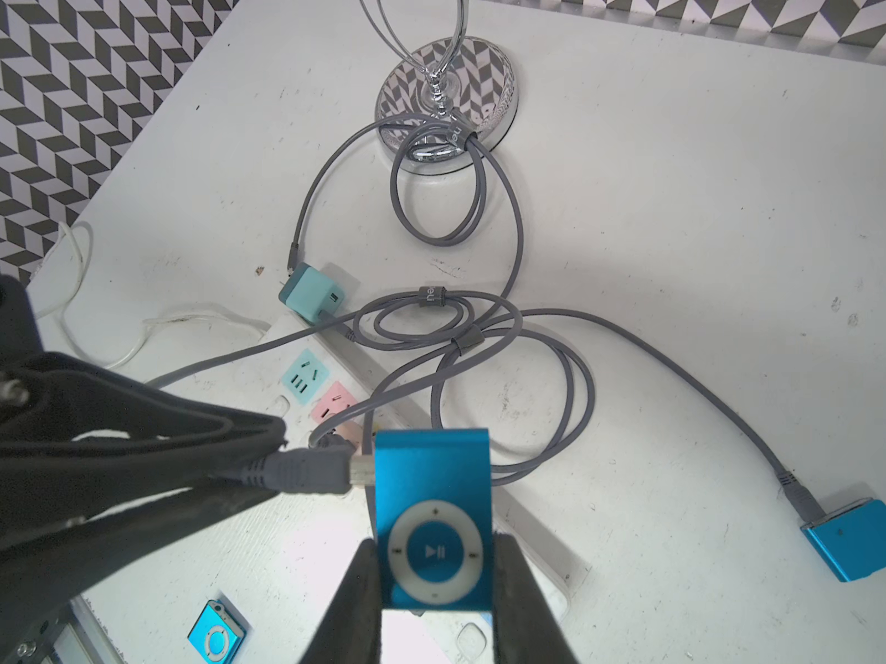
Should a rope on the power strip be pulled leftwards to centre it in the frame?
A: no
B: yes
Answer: A: no
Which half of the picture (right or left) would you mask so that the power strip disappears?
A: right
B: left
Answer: B: left
